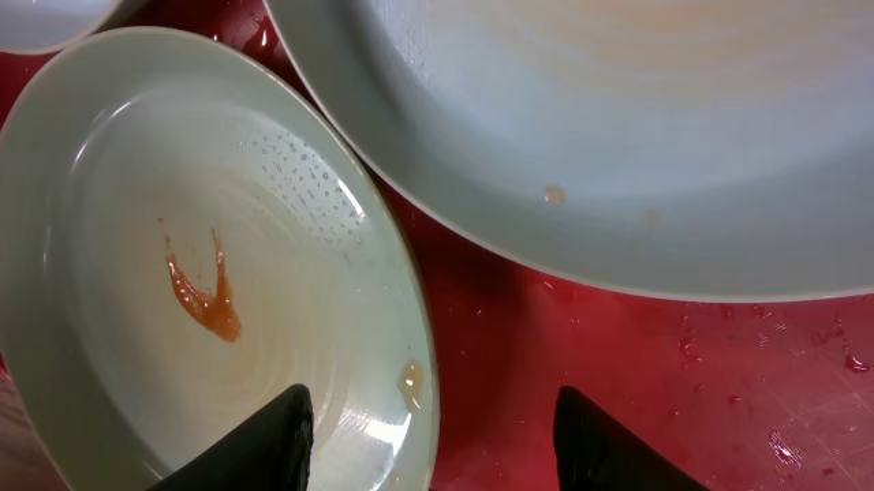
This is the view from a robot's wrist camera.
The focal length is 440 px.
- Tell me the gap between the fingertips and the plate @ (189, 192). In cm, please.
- roughly 10.5 cm
